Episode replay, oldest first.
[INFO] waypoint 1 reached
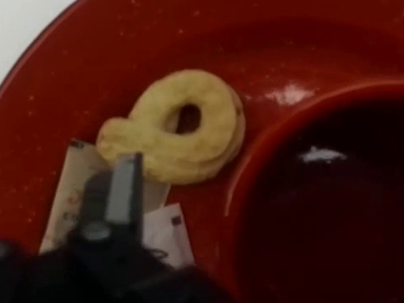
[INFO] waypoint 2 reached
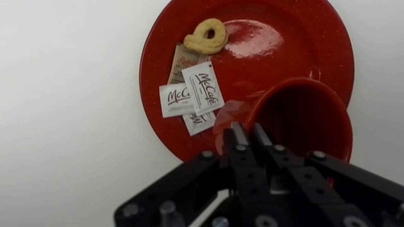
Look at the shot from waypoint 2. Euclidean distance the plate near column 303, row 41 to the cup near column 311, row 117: 13 centimeters
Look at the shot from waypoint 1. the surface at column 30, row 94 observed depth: 23 centimeters
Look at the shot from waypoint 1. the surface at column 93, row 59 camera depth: 23 centimeters
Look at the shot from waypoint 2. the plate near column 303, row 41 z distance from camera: 29 centimeters
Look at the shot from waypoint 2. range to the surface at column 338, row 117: 18 centimeters
